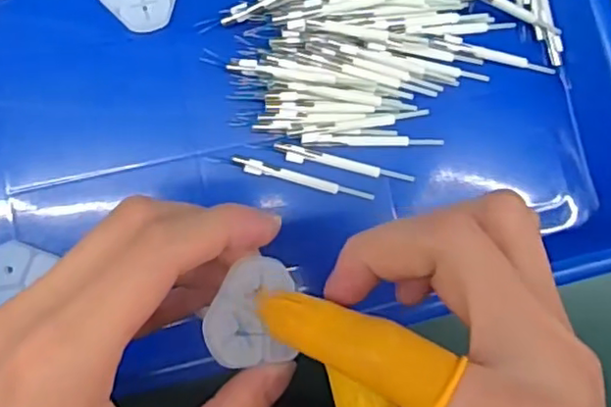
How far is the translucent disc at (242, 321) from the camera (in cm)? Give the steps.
Edges: (249, 255), (249, 368)
True size ≈ 3.8 cm
Size in pixels = 368 - 255 = 113 px
Focal length ≈ 630 px
Distance = focal length × true size / size in pixels = 630 × 3.8 / 113 = 21.2 cm
